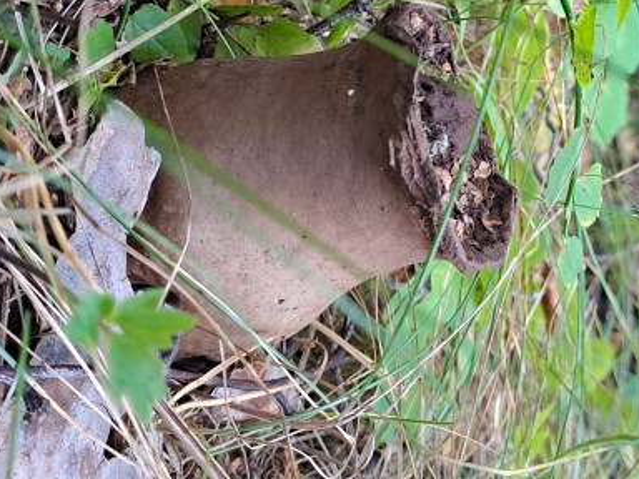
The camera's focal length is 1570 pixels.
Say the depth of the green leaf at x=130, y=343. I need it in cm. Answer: 32.2 centimetres
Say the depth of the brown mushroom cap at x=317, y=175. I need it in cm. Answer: 39.4 centimetres
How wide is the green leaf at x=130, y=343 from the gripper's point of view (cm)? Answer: 2.4 centimetres
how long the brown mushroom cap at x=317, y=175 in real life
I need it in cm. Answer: 8.8 centimetres
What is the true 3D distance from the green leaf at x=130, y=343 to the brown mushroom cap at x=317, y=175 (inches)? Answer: 3.5 inches
